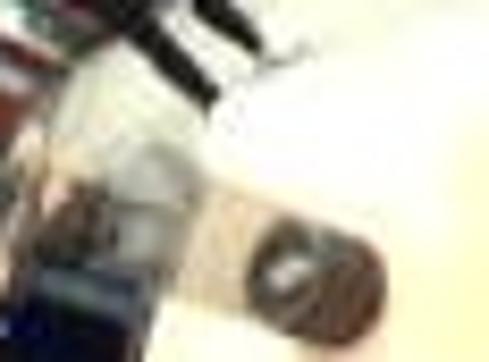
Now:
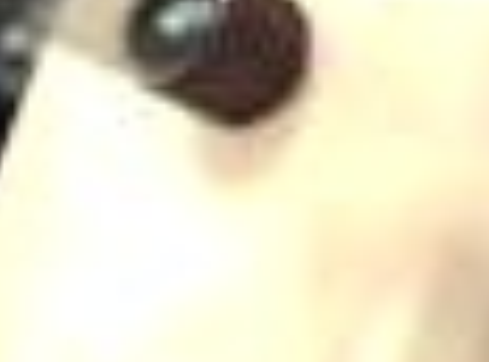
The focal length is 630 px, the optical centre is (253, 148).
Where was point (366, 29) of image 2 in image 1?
[431, 259]
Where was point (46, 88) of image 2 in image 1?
[168, 331]
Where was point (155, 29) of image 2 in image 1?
[267, 283]
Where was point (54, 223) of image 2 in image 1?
out of view
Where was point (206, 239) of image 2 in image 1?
out of view
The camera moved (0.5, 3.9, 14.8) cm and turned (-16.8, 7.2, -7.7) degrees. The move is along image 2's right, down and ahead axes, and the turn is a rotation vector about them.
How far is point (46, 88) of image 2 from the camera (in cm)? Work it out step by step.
In image 1: (168, 331)
Lens distortion: too large to triangulate
Depth ≈ 72.7 cm
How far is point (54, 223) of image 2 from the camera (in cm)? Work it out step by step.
In image 1: out of view, so can't triangulate
Depth ≈ 62.9 cm
